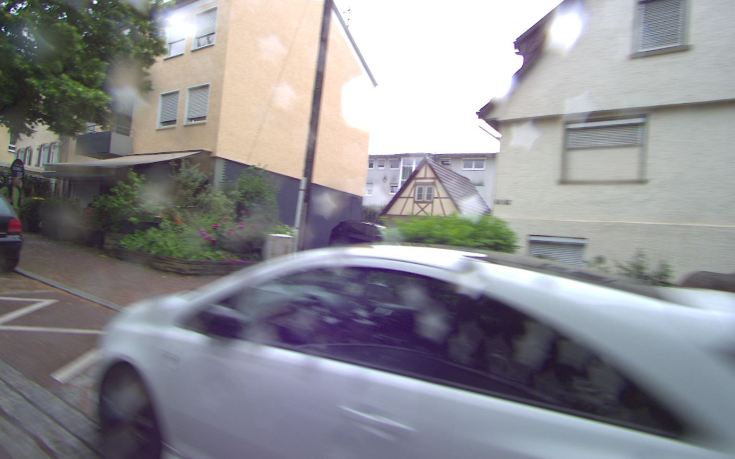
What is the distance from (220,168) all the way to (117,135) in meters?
5.86

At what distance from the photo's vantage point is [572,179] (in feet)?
32.6

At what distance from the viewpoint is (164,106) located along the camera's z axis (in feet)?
54.7

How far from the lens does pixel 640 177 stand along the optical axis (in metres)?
9.16

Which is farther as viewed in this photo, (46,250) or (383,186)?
(383,186)

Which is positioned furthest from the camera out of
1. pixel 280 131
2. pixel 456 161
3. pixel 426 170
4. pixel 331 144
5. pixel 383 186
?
pixel 383 186

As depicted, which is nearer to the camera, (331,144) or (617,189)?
(617,189)

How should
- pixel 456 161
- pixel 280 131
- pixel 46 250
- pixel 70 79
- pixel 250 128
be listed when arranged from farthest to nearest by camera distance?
pixel 456 161, pixel 280 131, pixel 250 128, pixel 46 250, pixel 70 79

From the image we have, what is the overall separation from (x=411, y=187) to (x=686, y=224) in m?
17.5

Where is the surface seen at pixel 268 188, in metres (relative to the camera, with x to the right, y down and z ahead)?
(-4.06, -1.61, 16.70)

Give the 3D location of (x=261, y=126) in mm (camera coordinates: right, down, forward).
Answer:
(-4157, -3889, 16145)

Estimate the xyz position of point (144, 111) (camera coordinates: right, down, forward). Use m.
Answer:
(-9.43, -4.80, 17.23)

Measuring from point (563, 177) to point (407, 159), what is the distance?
30.9m

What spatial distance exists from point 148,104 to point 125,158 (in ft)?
8.22

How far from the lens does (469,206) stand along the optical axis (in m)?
25.4

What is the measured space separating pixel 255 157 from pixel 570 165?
36.3ft

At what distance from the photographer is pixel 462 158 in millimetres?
38401

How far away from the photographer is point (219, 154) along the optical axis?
14591 mm

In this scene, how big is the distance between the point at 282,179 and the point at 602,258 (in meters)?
12.4

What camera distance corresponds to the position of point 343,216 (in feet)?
69.6

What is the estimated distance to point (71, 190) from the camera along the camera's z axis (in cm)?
2084

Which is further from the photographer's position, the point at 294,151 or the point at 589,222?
the point at 294,151

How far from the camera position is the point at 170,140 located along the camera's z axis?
52.7ft
